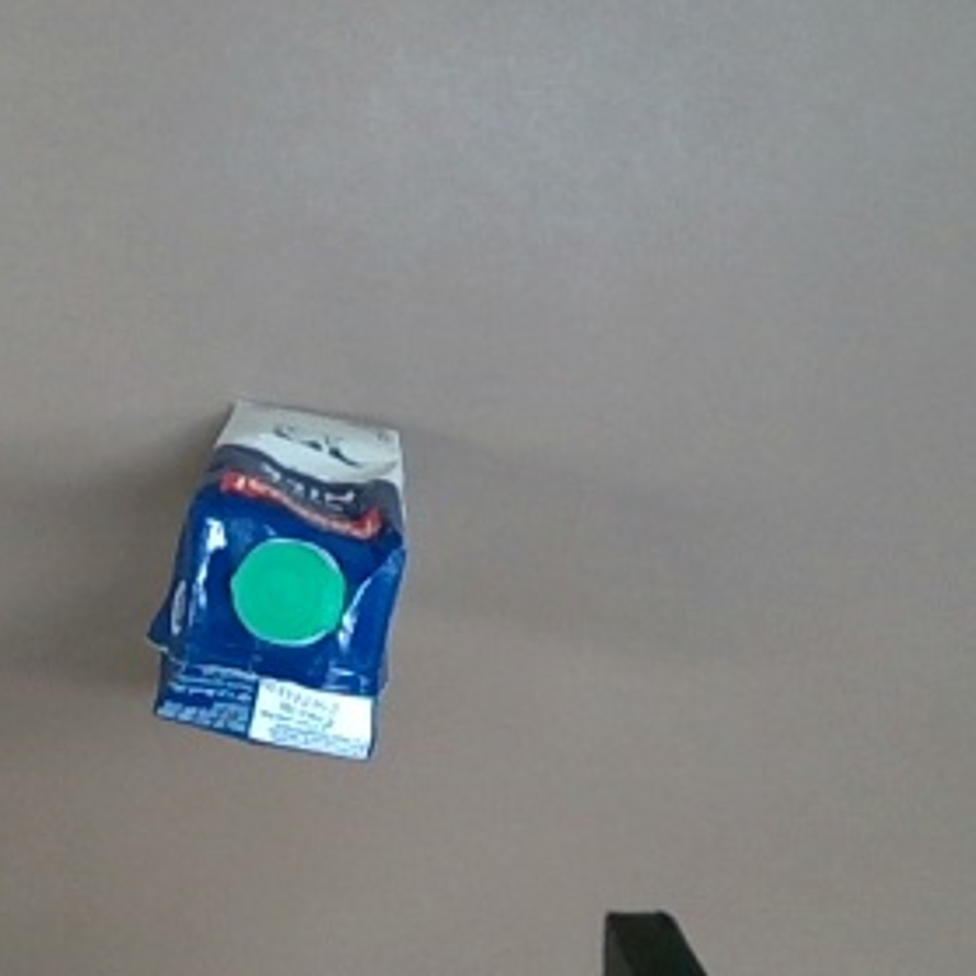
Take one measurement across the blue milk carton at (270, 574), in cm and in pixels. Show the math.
Actual size ~ 6.8 cm
Endpoints: (178, 558), (392, 597)
Size in the image = sqrt((392 - 178)**2 + (597 - 558)**2) = 218 px
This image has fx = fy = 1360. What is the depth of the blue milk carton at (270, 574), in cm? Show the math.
Depth = focal length * actual size / size in the image = 1360 * 6.8 / 218 = 42.4 cm
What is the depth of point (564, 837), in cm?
63.8
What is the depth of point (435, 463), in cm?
61.4
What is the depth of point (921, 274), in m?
0.601
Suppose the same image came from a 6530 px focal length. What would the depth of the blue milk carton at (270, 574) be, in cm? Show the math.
Depth = focal length * actual size / size in the image = 6530 * 6.8 / 218 = 203.7 cm
